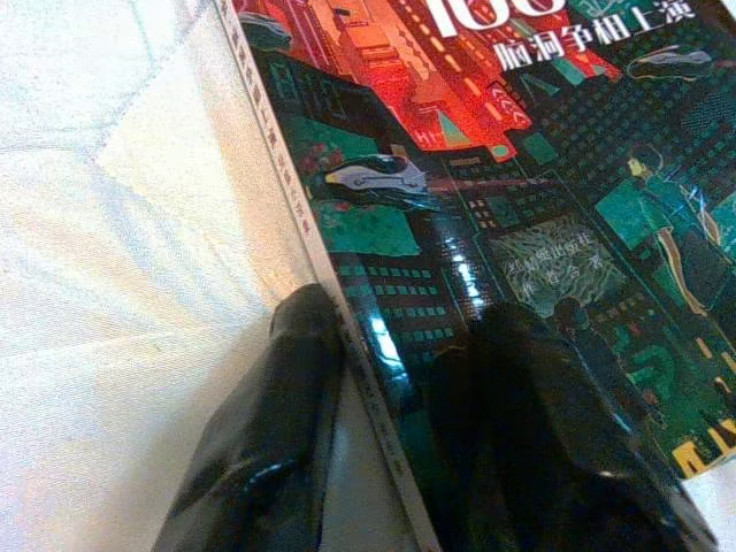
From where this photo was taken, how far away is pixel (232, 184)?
Its depth is about 10.9 centimeters.
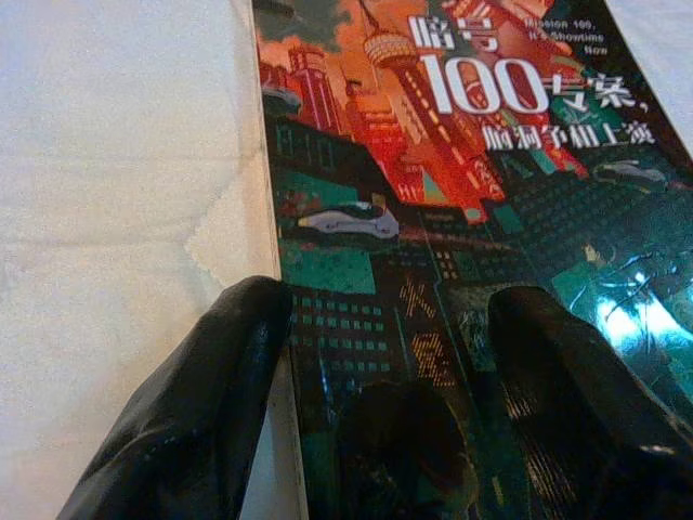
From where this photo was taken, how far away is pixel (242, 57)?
Its depth is about 14.1 centimeters.
